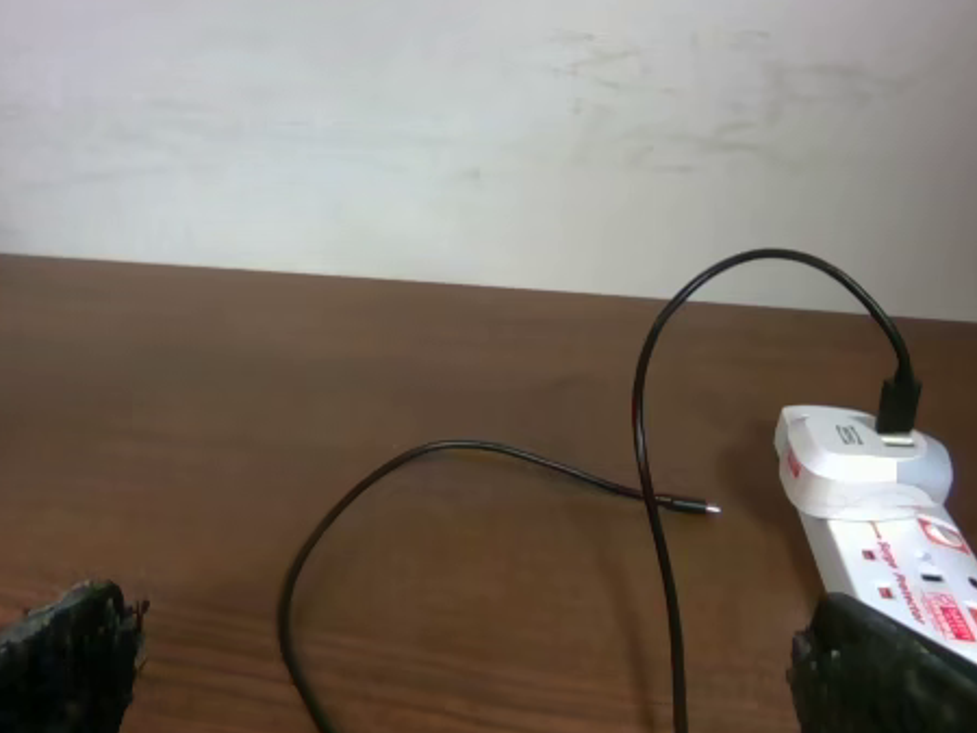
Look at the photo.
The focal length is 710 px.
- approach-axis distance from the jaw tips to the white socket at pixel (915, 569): 168 millimetres.
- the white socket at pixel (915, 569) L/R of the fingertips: Right.
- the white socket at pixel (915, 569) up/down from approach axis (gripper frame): 135 millimetres down.
